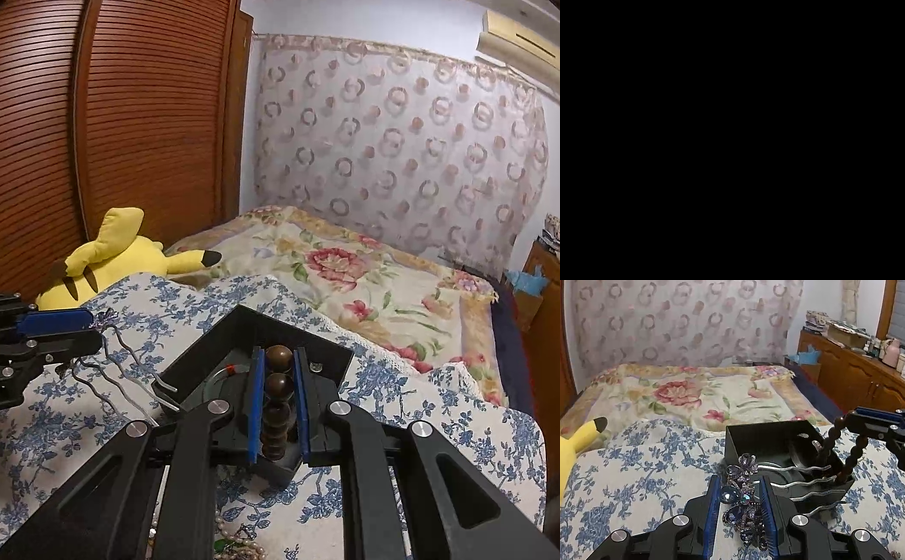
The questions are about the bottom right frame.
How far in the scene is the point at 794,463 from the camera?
0.293 metres

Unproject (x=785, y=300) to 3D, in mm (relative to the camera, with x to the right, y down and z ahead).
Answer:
(533, -1249, 1824)

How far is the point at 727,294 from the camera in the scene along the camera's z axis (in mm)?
1713

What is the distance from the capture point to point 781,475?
26.6 centimetres

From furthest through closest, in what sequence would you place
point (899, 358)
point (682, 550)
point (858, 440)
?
point (899, 358) > point (858, 440) > point (682, 550)

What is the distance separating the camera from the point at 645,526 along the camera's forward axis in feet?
0.650

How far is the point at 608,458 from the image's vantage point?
277 mm

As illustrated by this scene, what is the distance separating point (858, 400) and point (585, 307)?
2.590 meters

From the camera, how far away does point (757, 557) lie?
0.180 meters

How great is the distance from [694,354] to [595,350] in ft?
3.405

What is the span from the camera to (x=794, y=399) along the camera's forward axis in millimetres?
1112

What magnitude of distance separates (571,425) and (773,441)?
0.830 meters

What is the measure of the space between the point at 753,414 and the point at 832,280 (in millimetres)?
2061

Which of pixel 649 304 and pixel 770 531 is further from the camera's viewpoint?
pixel 649 304

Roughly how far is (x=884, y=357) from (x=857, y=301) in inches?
31.79

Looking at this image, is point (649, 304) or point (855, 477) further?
point (649, 304)

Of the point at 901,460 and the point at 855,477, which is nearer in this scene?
the point at 901,460

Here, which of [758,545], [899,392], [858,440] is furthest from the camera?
[899,392]

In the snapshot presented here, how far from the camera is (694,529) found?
7.5 centimetres

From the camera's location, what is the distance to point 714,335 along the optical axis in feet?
6.305

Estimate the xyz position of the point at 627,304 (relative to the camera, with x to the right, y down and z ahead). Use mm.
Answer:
(-983, -1084, 1512)

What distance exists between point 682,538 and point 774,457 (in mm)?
249

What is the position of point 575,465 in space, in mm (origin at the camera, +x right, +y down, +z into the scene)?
(-253, 69, 254)
